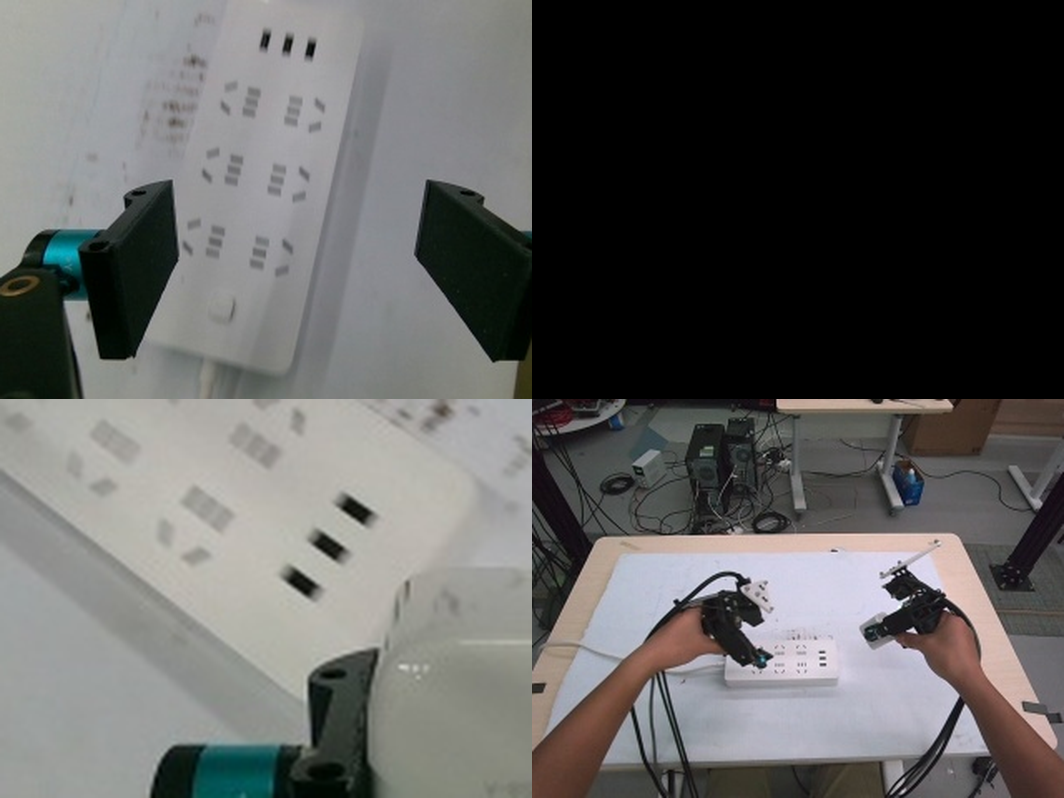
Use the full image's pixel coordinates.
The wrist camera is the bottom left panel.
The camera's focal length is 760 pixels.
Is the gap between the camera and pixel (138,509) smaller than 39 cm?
Yes

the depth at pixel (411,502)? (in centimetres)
Relative to the camera, pixel (411,502) sits at a depth of 23.1 cm.

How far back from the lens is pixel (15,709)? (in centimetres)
Pixel (15,709) lies at roughly 29.4 cm from the camera.

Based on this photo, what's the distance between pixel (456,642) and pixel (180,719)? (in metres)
Straight-line distance, pixel (456,642) to pixel (180,719): 0.208 m.

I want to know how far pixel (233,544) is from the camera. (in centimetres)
The camera sees pixel (233,544) at a depth of 24.8 cm.

